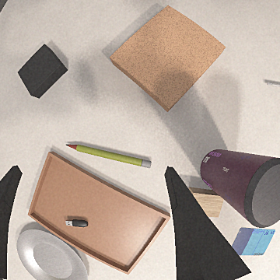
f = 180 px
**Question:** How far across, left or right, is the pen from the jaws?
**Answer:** Right: 0.5 inches

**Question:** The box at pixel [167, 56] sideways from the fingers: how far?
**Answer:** Right: 3.3 inches

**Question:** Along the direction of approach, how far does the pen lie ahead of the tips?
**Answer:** 3.6 inches

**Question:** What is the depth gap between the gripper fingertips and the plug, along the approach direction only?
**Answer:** 1.0 inches

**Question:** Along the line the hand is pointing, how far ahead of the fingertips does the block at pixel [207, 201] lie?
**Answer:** 0.8 inches

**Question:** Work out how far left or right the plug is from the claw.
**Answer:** Left: 1.6 inches

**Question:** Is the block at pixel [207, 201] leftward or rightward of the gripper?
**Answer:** Right

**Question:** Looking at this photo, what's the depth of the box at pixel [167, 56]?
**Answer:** 7.8 inches

